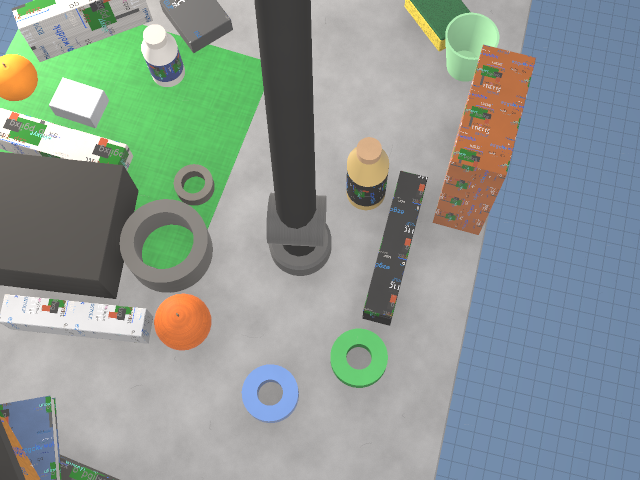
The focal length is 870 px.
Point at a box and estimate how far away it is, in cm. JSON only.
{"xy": [79, 102], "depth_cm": 119.0}
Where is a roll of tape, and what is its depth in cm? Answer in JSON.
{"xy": [153, 221], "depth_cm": 113.6}
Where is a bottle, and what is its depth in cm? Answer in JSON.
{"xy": [162, 56], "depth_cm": 115.9}
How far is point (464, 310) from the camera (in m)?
1.12
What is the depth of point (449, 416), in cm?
191.9
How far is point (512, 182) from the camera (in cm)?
209.0
